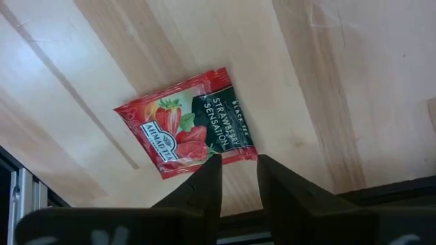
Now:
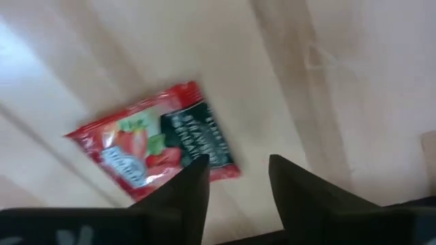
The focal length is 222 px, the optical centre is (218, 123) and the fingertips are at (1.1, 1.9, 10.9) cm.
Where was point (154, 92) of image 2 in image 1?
[190, 77]
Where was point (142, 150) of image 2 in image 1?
[175, 127]
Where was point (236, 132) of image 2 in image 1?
[255, 115]
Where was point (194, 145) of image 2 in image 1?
[219, 125]
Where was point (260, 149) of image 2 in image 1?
[276, 130]
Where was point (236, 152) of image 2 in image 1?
[254, 134]
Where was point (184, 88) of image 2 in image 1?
[216, 73]
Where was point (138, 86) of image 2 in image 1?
[178, 71]
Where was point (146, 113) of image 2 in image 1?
[182, 94]
